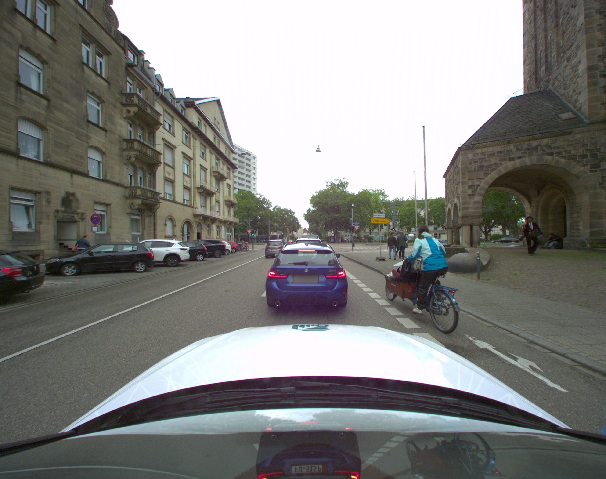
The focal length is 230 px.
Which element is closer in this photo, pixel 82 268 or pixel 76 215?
pixel 82 268

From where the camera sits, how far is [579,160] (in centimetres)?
1173

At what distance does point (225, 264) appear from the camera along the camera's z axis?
15378mm

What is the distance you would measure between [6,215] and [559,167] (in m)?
27.9

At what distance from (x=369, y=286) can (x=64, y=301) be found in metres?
8.77

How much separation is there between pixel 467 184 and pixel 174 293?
52.9 ft

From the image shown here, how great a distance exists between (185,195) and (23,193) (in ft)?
52.0

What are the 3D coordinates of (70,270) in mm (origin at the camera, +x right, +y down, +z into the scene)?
(-10365, 1383, 9928)

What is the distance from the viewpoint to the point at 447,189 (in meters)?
19.4

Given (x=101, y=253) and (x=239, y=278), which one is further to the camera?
(x=101, y=253)

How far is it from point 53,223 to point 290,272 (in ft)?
53.4

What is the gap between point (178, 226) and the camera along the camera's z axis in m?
25.0

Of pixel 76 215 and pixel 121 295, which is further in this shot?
pixel 76 215

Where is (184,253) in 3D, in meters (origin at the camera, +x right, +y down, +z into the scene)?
(-7.72, 0.95, 14.30)

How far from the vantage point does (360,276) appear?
30.6ft

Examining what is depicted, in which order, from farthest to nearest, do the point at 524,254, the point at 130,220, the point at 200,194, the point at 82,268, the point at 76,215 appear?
the point at 200,194
the point at 130,220
the point at 76,215
the point at 524,254
the point at 82,268

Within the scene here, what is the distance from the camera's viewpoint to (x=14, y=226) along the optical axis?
11.0 metres

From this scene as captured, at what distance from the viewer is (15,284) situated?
5868mm

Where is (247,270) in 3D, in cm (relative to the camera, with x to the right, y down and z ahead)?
(-310, 164, 1185)

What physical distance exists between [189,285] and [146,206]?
1626 cm

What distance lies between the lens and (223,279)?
9227mm

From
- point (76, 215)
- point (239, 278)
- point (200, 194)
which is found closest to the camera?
point (239, 278)

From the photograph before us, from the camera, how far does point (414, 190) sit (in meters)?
22.4
